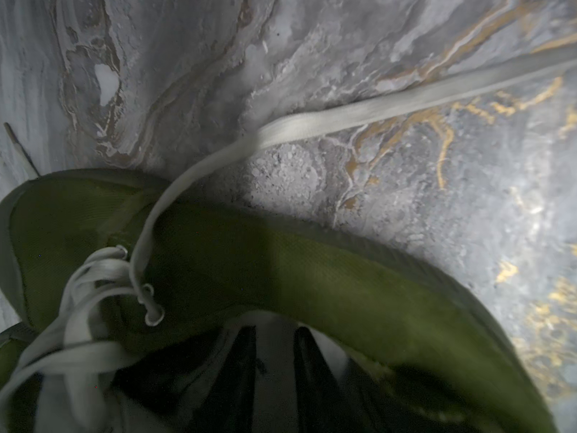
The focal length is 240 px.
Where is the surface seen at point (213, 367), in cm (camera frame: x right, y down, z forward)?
(-3.5, 6.4, 11.2)

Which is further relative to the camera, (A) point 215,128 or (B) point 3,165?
(B) point 3,165

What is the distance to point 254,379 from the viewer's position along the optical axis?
93mm

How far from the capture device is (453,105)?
0.288ft

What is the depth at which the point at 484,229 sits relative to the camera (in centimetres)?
9.5

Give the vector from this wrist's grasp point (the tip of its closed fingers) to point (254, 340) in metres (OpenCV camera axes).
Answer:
(-0.009, -0.001, -0.002)

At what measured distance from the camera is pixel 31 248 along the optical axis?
0.405ft

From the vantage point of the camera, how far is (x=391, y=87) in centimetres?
9.1

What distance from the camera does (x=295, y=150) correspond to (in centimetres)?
10.7

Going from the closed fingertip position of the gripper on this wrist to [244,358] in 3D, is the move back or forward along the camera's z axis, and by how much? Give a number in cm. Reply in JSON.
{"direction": "back", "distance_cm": 1.8}

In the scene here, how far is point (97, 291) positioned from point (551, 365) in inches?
7.12

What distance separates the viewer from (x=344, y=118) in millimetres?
97

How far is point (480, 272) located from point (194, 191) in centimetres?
13.2

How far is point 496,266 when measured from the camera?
9.8 cm

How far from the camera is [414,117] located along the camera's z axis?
92mm

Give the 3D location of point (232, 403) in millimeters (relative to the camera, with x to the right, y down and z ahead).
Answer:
(-15, 45, 63)

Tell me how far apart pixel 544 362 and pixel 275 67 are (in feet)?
0.504

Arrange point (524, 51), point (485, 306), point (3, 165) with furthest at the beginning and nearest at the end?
point (3, 165)
point (485, 306)
point (524, 51)

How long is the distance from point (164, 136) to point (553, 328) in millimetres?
185

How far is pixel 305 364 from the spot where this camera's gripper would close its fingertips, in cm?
2.3

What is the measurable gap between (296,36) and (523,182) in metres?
0.098

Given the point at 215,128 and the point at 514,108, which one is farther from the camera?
the point at 215,128

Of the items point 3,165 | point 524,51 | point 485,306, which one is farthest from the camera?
point 3,165

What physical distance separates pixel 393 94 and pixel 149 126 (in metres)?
0.120

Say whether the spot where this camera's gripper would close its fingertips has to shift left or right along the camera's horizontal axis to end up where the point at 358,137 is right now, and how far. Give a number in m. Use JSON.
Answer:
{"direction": "right", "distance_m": 0.033}

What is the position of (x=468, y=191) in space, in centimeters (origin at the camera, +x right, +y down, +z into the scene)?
(6.7, -0.9, 9.3)
